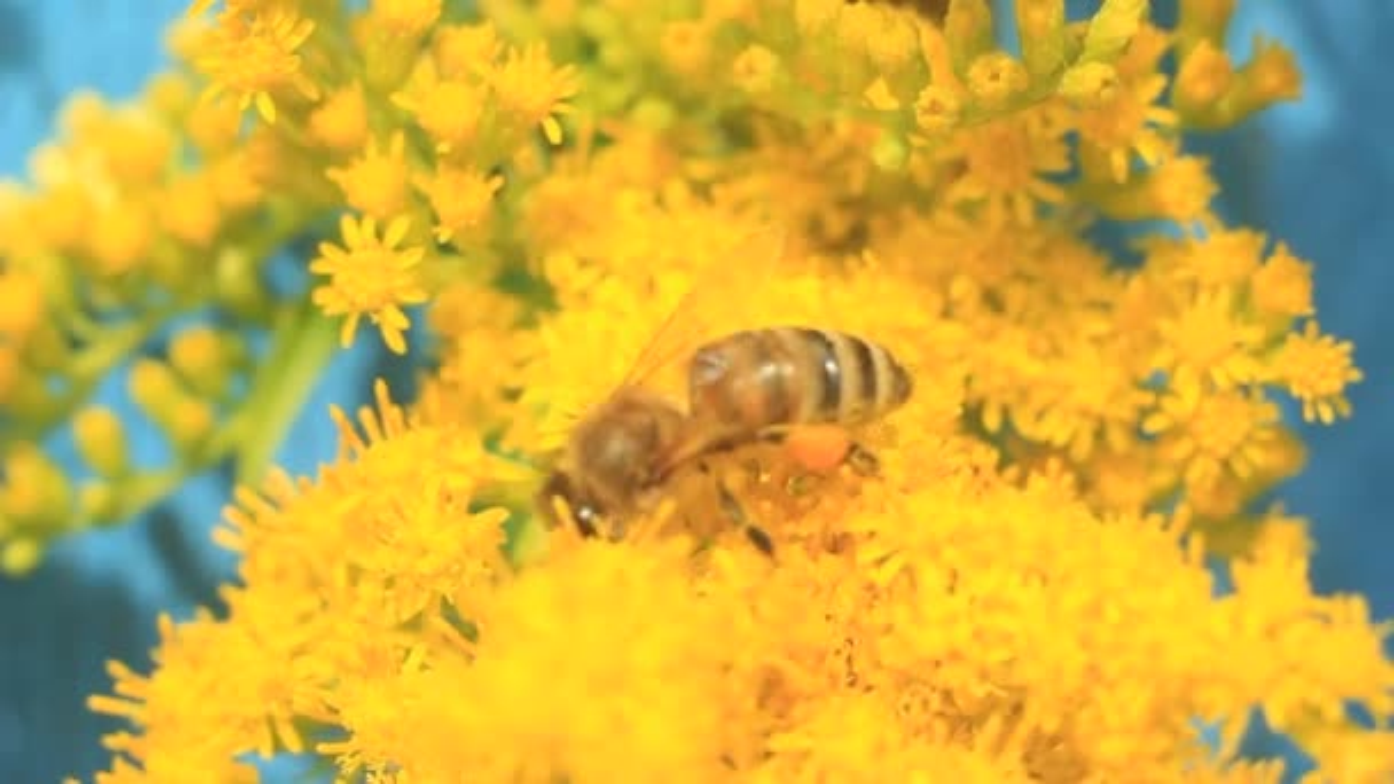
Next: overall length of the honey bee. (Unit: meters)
0.012

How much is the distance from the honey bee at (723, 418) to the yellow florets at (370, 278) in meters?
0.015

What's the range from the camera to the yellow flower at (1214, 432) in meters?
0.095

